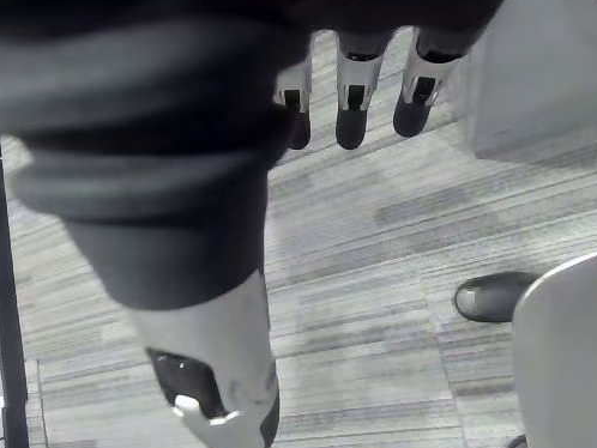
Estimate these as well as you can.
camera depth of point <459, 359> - 546 mm
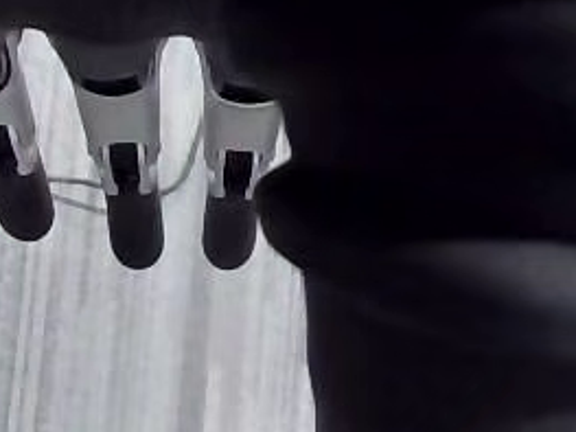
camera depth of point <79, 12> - 80 mm
